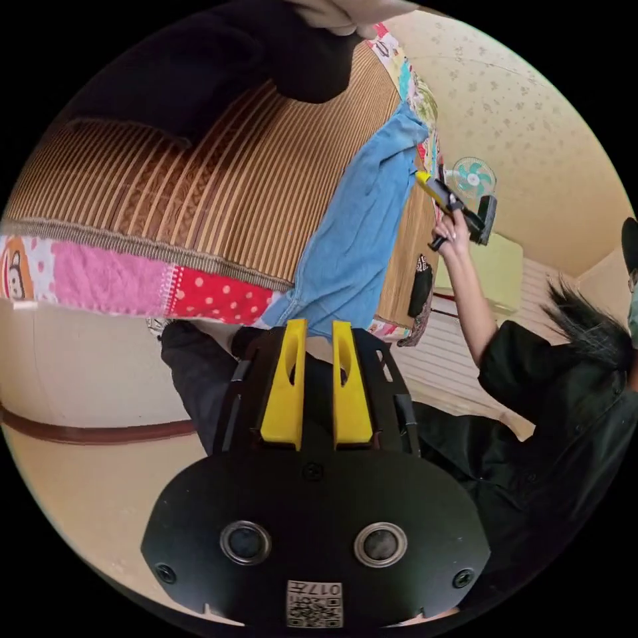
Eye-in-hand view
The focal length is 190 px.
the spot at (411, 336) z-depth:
45.1 in
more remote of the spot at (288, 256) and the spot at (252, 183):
the spot at (288, 256)
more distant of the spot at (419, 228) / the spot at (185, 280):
the spot at (419, 228)
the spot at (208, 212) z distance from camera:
6.0 in
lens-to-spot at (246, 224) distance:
7.4 in
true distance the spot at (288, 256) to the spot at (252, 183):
4.3 in
